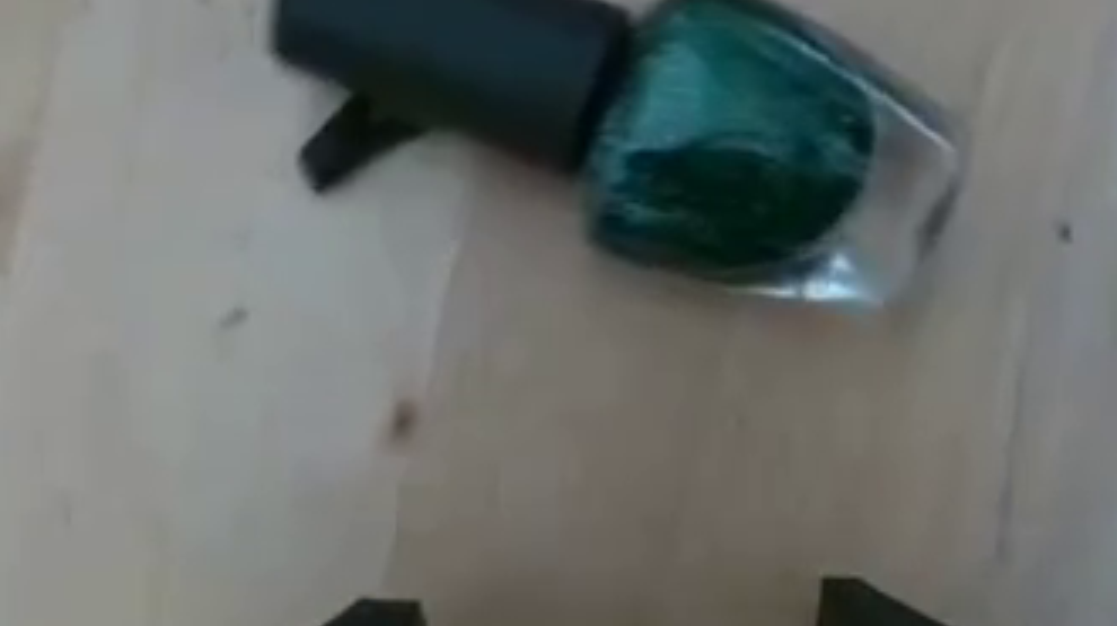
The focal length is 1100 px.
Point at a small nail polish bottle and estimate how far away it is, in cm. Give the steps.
Position in the image: (763, 157)
Endpoints: (274, 27), (956, 185)
Apparent span = √((956 - 274)² + (185 - 27)²) = 700 px
Real span ≈ 6.7 cm
Depth = focal length · real span / apparent span = 1100 · 6.7 / 700 = 10.5 cm
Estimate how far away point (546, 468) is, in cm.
10.9
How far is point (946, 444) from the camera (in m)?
0.11
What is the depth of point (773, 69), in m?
0.10
